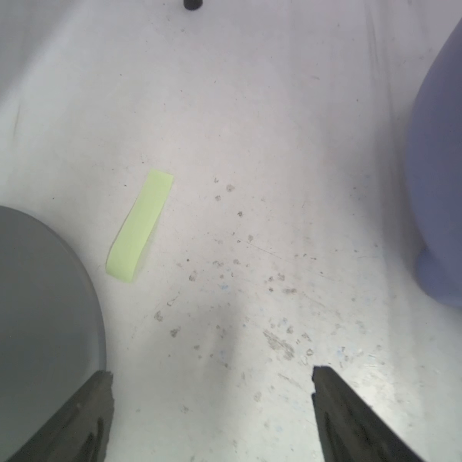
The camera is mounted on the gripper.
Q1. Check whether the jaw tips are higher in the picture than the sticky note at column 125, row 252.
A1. no

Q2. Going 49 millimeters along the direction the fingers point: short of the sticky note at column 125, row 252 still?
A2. yes

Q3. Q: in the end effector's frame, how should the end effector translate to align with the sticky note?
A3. left by 47 millimeters and up by 1 millimeter

